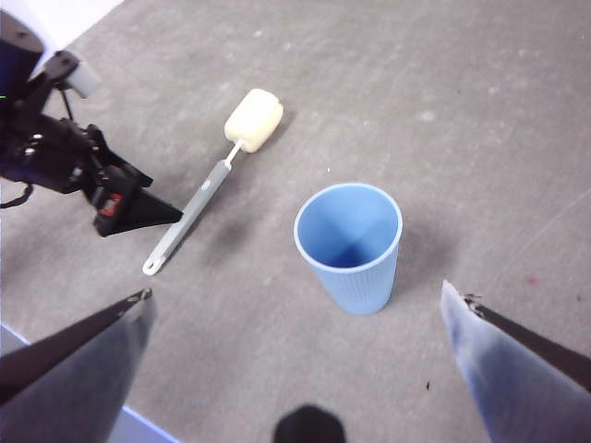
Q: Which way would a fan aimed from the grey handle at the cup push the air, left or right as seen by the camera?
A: right
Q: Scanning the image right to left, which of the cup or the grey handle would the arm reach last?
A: the grey handle
